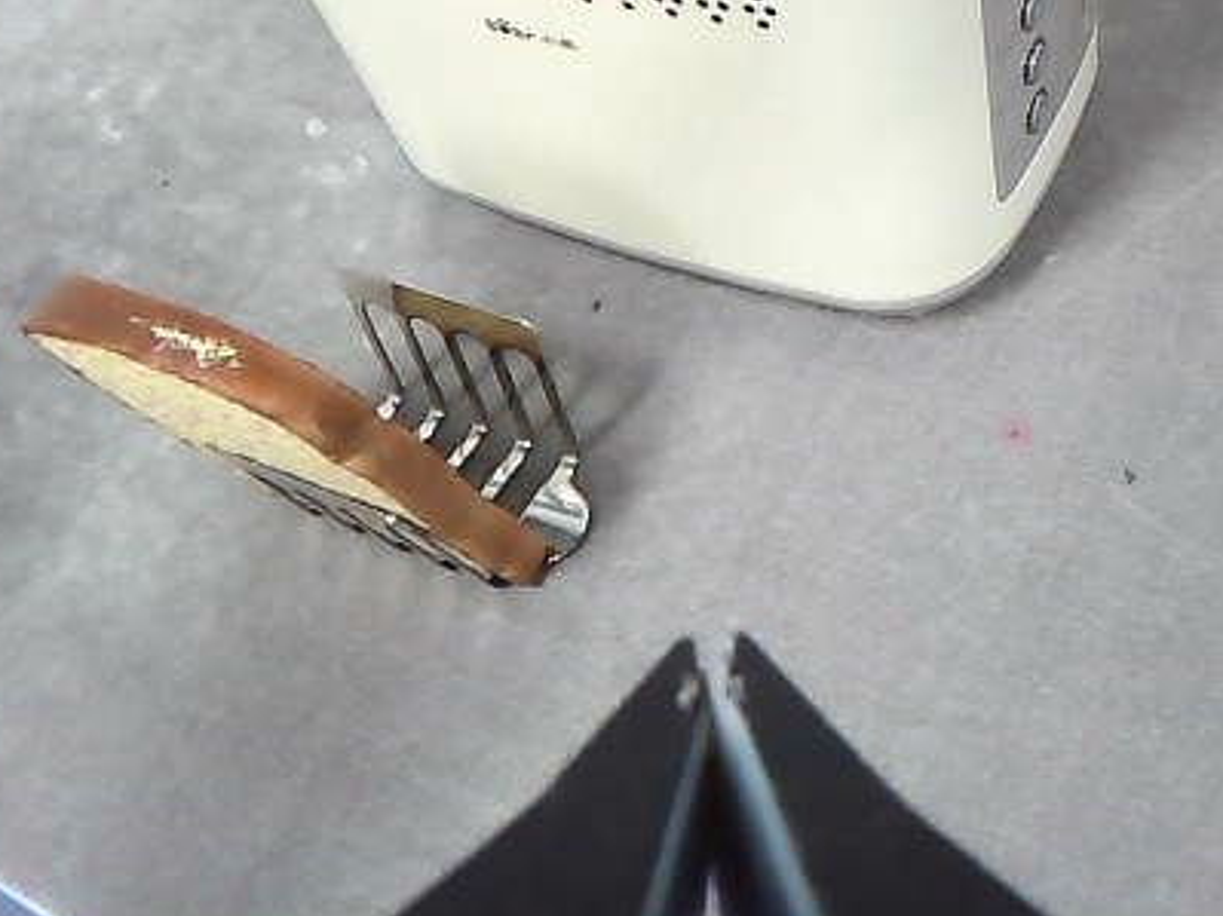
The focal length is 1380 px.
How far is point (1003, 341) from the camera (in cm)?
46.3
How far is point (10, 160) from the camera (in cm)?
63.4
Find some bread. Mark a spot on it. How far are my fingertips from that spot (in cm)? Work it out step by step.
Where the fingertips would meet: at (725, 737), depth ≈ 12.3 cm
Bread: at (231, 393), depth ≈ 33.2 cm
Forward = object depth − fingertip depth = 33.2 − 12.3 = 20.9 cm
Right of the fingertips ≈ -11.7 cm
Down from the fingertips ≈ -3.3 cm
Distance = √(forward² + right² + down²) = √(20.9² + (-11.7)² + (-3.3)²) = 24.2 cm
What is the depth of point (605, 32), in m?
0.388
